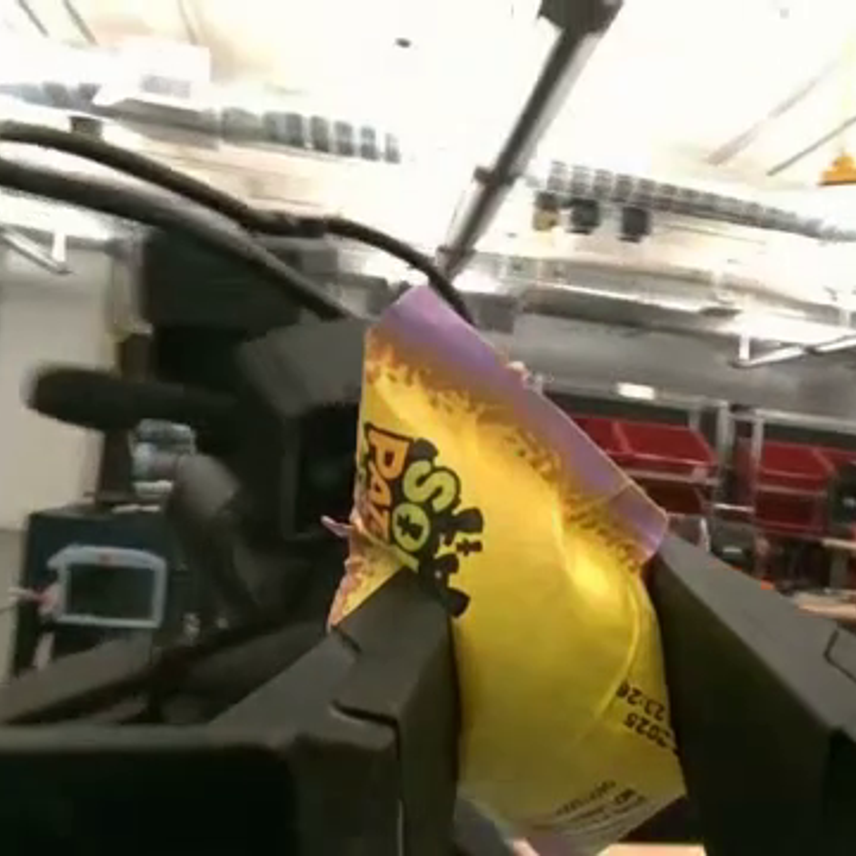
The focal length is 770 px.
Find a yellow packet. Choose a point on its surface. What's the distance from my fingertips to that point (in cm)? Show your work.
Where the fingertips would meet: at (555, 562), depth ≈ 10.9 cm
Yellow packet: at (500, 510), depth ≈ 8.9 cm
Forward = object depth − fingertip depth = 8.9 − 10.9 = -2.0 cm
Right of the fingertips ≈ -0.8 cm
Down from the fingertips ≈ -0.9 cm
Total distance = √(forward² + right² + down²) = √((-2.0)² + (-0.8)² + (-0.9)²) = 2.3 cm
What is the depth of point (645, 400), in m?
4.746
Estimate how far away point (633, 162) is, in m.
4.094
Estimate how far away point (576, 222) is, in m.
4.769
